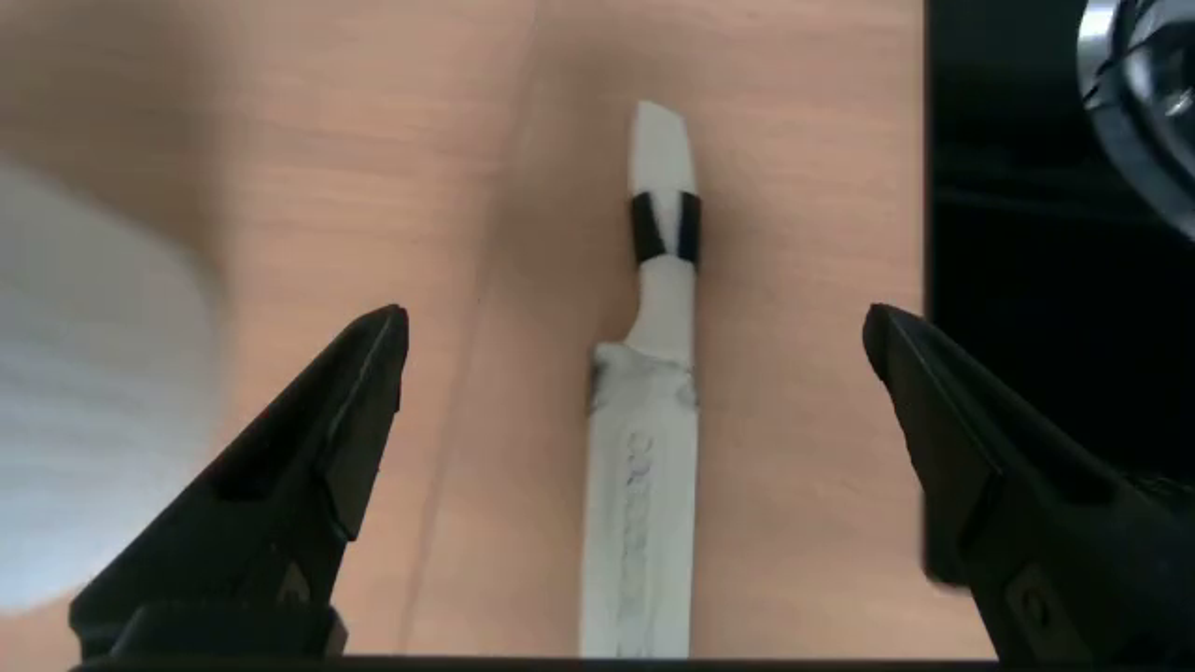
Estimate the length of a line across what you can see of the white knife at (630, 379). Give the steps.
Physical size: about 4.0 cm
Edge pixels: (594, 378), (692, 382)
Size in the image = sqrt((692 - 594)^2 + (382 - 378)^2) = 98 px
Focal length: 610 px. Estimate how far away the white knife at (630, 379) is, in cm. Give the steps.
Distance from the camera = focal length * physical size / size in the image = 610 * 4.0 / 98 = 24.9 cm
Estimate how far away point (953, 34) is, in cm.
29.9
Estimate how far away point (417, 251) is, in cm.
27.6
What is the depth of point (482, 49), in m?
0.309
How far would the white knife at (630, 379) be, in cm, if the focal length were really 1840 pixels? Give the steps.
Distance from the camera = focal length * physical size / size in the image = 1840 * 4.0 / 98 = 75.1 cm
